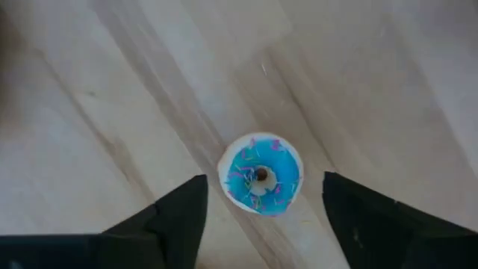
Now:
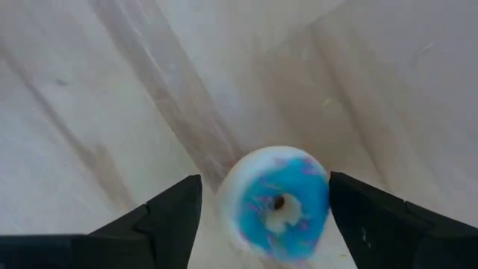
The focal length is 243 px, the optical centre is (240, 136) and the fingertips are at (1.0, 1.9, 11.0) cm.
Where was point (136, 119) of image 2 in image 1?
[145, 119]
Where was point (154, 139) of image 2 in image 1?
[159, 133]
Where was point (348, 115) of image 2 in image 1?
[300, 112]
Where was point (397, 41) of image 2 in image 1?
[332, 58]
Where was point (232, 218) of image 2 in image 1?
[224, 183]
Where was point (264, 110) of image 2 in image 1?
[238, 110]
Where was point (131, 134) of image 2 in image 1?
[142, 131]
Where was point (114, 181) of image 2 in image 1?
[129, 166]
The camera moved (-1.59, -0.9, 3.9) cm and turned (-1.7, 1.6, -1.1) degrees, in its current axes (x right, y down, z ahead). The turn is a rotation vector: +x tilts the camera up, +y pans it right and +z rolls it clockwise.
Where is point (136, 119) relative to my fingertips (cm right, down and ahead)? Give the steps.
Match in image 1: (145, 119)
Lens distortion: small
With the camera's turn undone = (145, 119) rotated by (1.7, -1.6, 1.1) degrees = (137, 110)
Disparity in y = 110 - 119 = -9 px, too small to triangulate
Depth ≈ 11.2 cm
Right of the camera = (x - centre x) · depth / focal length = (136 - 240) · 11.2 / 243 = -4.8 cm
Down from the camera = (y - centre y) · depth / focal length = (119 - 136) · 11.2 / 243 = -0.8 cm
Offset = (right, down, depth) - fingertips = (-4.8, -0.8, 11.2) - (1.0, 1.9, 11.0) = (-5.8, -2.7, 0.2) cm
Between the fingers? no
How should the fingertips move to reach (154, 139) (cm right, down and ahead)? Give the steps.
Match in image 1: (159, 133)
Lens distortion: small
With the camera's turn undone = (159, 133) rotated by (1.7, -1.6, 1.1) degrees = (151, 124)
Disparity in y = 124 - 139 = -15 px
Pixels from centre = 124 - 136 = -12 px
Depth = (focal length · move down - pixels from centre · move ahead) / disparity = (243 · (-0.9) - (-12) · 3.9) / (-15) = (-218.7 - (-46.8)) / (-15) = -171.9 / (-15) = 11.5 cm
Right of the camera = (x - centre x) · depth / focal length = (154 - 240) · 11.5 / 243 = -4.1 cm
Down from the camera = (y - centre y) · depth / focal length = (139 - 136) · 11.5 / 243 = 0.1 cm
Offset = (right, down, depth) - fingertips = (-4.1, 0.1, 11.5) - (1.0, 1.9, 11.0) = (-5.1, -1.8, 0.5) cm
Between the fingers? no
